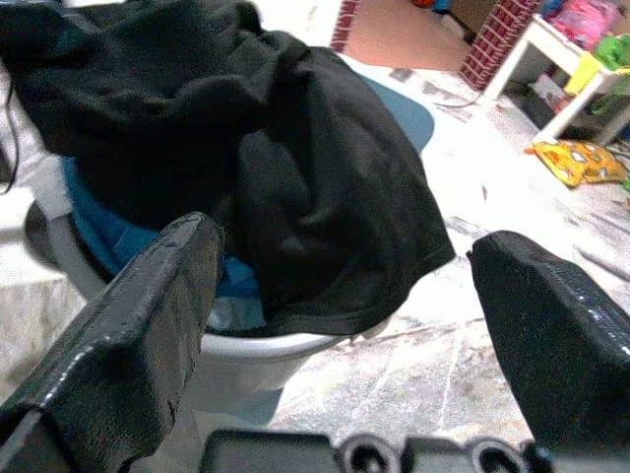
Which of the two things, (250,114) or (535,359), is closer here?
(535,359)

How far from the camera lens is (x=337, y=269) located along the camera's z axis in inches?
12.25

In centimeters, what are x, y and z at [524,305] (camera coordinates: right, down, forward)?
(4.2, 1.5, 7.9)

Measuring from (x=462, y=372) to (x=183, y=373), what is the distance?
1.049 m

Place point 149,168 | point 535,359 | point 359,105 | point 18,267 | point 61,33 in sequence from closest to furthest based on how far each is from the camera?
point 535,359 → point 61,33 → point 149,168 → point 359,105 → point 18,267

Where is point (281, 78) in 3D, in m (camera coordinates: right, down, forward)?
(-0.024, -0.112, 0.288)

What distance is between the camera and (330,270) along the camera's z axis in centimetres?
31.1

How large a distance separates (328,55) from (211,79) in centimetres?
19.5

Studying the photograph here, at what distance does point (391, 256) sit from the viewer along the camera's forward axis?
1.052 ft

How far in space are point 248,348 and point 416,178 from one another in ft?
0.699

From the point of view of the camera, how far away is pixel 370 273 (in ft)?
1.034

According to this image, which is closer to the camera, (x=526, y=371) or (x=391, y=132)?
(x=526, y=371)

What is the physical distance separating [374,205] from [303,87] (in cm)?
10.3

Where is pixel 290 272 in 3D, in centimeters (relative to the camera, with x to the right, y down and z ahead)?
(-1.8, 3.0, 30.5)

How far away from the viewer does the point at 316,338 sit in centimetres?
30.8

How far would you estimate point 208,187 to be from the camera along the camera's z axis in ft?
0.942

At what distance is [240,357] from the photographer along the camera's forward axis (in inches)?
11.16

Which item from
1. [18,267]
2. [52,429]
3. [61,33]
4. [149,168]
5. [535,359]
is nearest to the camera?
[52,429]

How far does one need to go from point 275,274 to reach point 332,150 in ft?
0.338

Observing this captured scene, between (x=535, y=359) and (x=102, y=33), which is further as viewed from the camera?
(x=102, y=33)

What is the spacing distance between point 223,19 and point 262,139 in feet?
0.355

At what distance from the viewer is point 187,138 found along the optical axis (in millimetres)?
268

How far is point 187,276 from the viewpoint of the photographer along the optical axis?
0.076 metres
